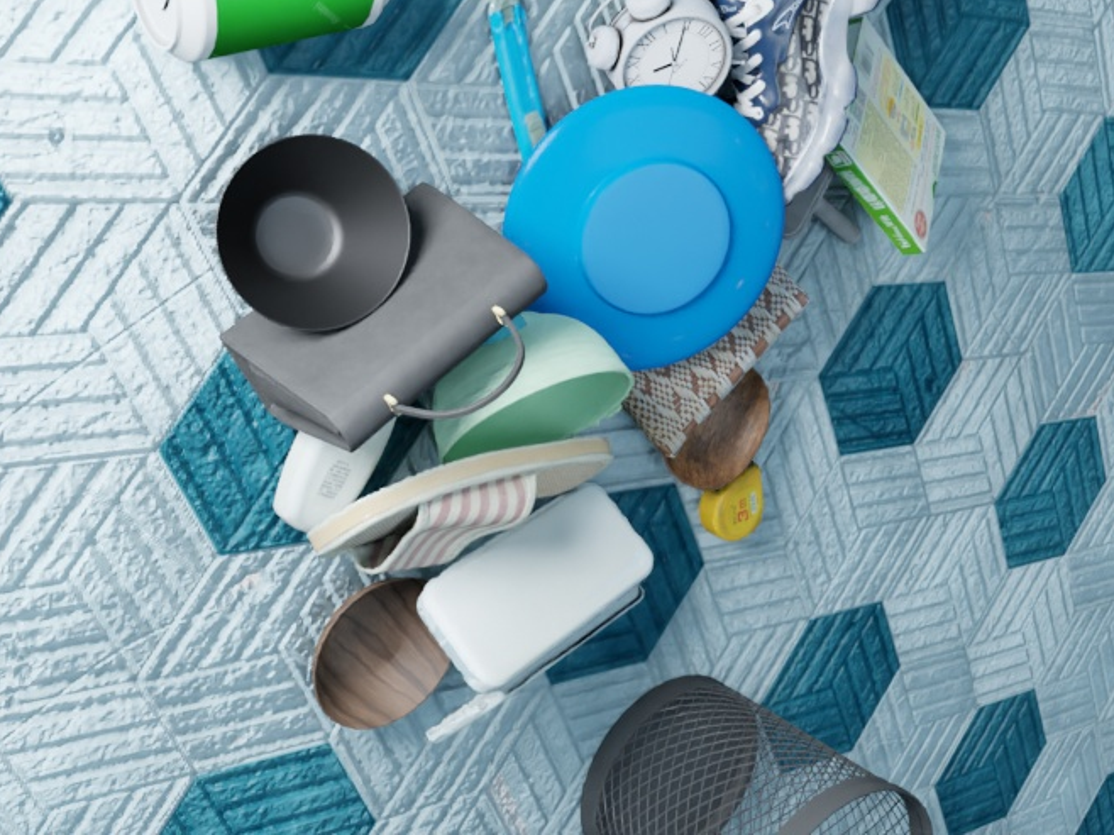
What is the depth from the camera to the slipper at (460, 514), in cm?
111.5
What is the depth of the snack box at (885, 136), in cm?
131.8
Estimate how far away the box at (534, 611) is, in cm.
119.0
